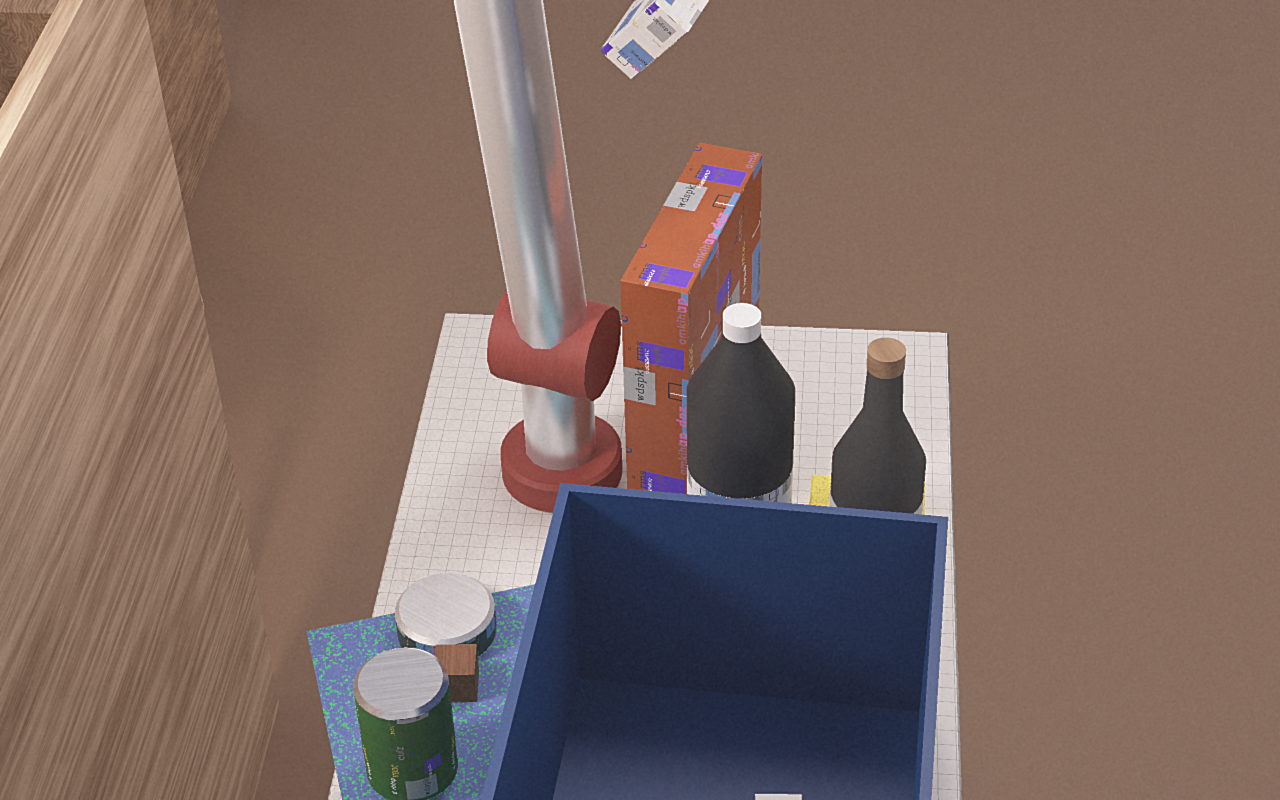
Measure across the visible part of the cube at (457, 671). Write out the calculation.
Real span ≈ 4.7 cm
Opposite edges: (457, 644), (457, 701)
Apparent span = 701 − 644 = 57 px
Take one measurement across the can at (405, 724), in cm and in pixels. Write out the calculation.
Real span ≈ 7.1 cm
Opposite edges: (360, 730), (452, 719)
Apparent span = √((452 − 360)² + (730 − 719)²) = 93 px
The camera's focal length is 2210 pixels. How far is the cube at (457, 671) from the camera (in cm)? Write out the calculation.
Distance = focal length × real span / apparent span = 2210 × 4.7 / 57 = 182.2 cm
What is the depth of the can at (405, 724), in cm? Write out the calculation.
Distance = focal length × real span / apparent span = 2210 × 7.1 / 93 = 168.7 cm
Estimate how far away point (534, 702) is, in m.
1.631
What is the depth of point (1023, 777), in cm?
257.4
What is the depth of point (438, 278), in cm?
330.6
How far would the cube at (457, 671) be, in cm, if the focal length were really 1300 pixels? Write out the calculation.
Distance = focal length × real span / apparent span = 1300 × 4.7 / 57 = 107.2 cm
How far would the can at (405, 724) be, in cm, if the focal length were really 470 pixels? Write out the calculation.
Distance = focal length × real span / apparent span = 470 × 7.1 / 93 = 35.9 cm
